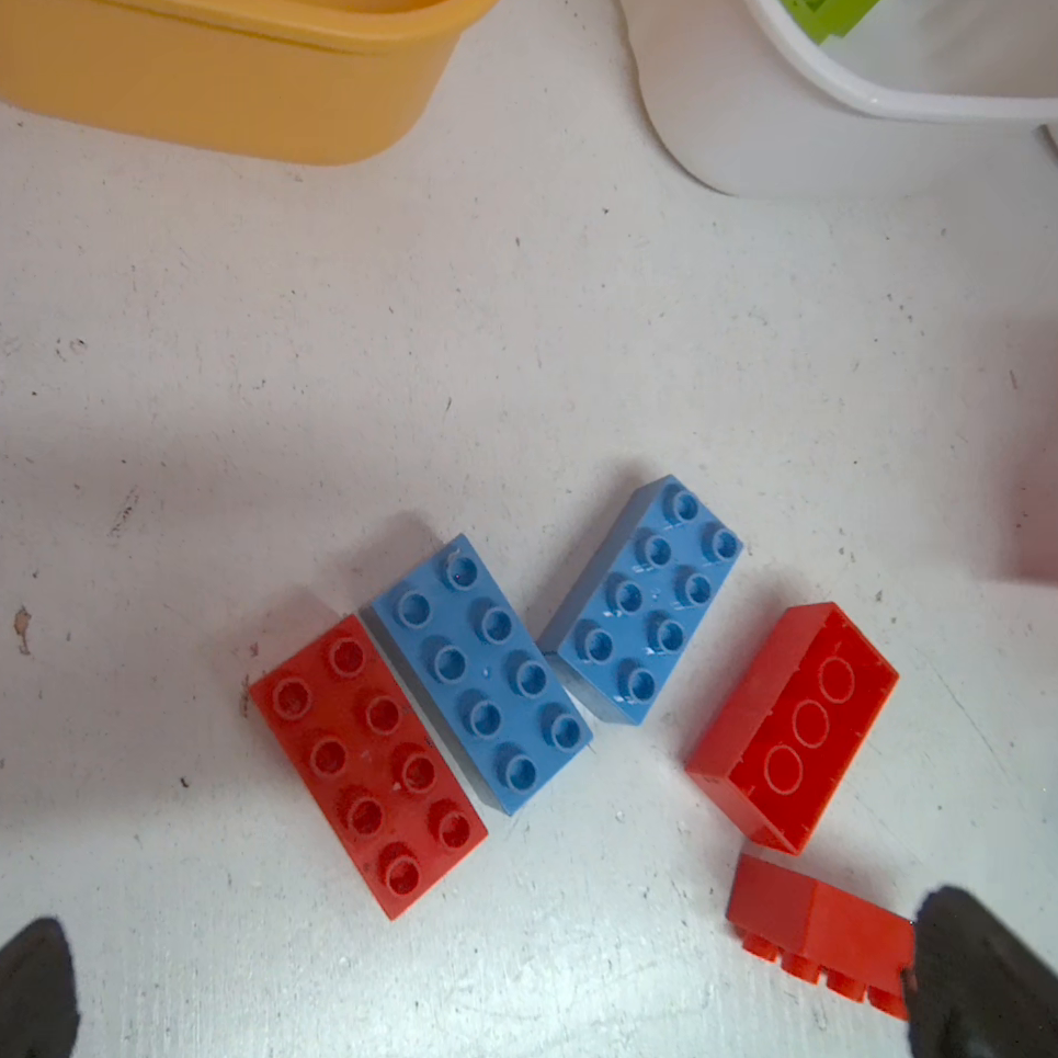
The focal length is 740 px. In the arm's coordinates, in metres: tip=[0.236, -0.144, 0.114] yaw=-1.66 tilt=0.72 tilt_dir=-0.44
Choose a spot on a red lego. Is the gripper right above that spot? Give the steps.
Red lego: at (354, 738)
Where the gripper would land: (305, 836)
Error right in the picture ≈ 0.009 m
Error up in the picture ≈ 0.024 m
Picture right, in the arm's axes = (cos(yaw), sin(yaw)) = (cos(-1.66), sin(-1.66)) = (-0.089, -0.996)
Picture up, in the arm's axes = (-sin(yaw), cos(yaw)) = (0.996, -0.089)
Move = error right × picture right + error up × picture up = 0.009 × (-0.089, -0.996) + 0.024 × (0.996, -0.089) = (0.023, -0.011) m
New position = tip + move = (0.236, -0.144) + (0.023, -0.011) = (0.259, -0.155) m
Distance to move = √(0.023² + (-0.011)²) = 0.025 m
Lined up (within 0.02 m)? 0.025 ≥ 0.02, so no
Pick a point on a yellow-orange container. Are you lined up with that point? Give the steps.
Yellow-orange container: at (274, 44)
Where the gripper would land: (305, 836)
Error right in the picture ≈ -0.021 m
Error up in the picture ≈ 0.165 m
Picture right, in the arm's axes = (cos(yaw), sin(yaw)) = (cos(-1.66), sin(-1.66)) = (-0.089, -0.996)
Picture up, in the arm's axes = (-sin(yaw), cos(yaw)) = (0.996, -0.089)
Move = error right × picture right + error up × picture up = -0.021 × (-0.089, -0.996) + 0.165 × (0.996, -0.089) = (0.166, 0.006) m
New position = tip + move = (0.236, -0.144) + (0.166, 0.006) = (0.402, -0.138) m
Distance to move = √(0.166² + 0.006²) = 0.166 m
Lined up (within 0.02 m)? 0.166 ≥ 0.02, so no
